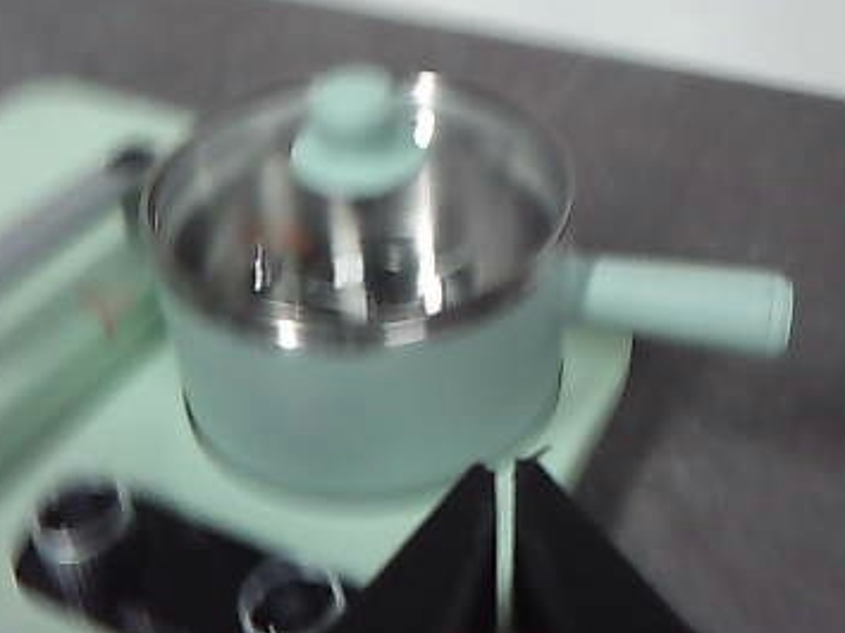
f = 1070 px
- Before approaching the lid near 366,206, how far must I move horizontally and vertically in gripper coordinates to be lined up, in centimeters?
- Aligning the claw with the lid near 366,206 in the gripper frame takes 4.8 cm to the left and 5.6 cm down.
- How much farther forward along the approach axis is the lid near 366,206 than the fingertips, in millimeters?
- About 260 mm along the axis.
